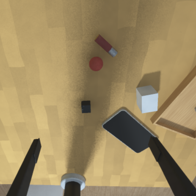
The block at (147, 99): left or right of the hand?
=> right
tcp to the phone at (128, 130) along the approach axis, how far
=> 8.4 inches
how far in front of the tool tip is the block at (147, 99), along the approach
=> 7.1 inches
